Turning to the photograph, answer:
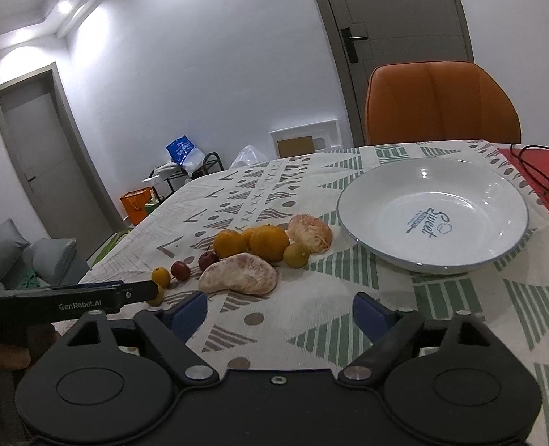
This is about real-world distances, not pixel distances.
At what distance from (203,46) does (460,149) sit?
5.899ft

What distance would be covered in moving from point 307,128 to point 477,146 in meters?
1.384

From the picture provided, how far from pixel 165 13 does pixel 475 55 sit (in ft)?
6.880

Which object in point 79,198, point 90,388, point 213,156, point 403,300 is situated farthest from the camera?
point 79,198

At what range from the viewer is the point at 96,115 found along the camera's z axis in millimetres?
2114

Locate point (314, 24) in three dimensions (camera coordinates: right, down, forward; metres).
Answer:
(0.236, -1.201, 1.294)

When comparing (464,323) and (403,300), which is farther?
(403,300)

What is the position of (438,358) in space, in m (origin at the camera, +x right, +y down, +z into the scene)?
(0.042, 0.035, 0.054)

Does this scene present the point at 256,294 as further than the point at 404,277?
Yes

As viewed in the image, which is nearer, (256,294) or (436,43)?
(256,294)

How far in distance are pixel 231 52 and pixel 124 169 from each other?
160.6cm

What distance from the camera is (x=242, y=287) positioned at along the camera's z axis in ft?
0.848

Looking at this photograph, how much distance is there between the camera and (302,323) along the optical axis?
8.21 inches

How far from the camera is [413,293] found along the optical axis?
196 mm

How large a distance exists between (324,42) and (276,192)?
143.5 cm

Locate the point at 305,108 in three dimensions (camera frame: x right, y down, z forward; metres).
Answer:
(0.200, -0.743, 1.632)

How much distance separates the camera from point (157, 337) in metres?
0.069

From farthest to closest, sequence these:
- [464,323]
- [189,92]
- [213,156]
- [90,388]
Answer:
[213,156] > [189,92] > [464,323] > [90,388]

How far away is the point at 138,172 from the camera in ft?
7.695

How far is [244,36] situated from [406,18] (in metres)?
1.024

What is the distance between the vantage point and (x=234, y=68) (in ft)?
5.228

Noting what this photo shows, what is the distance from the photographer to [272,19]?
1.339 m

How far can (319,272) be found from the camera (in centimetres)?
25.3
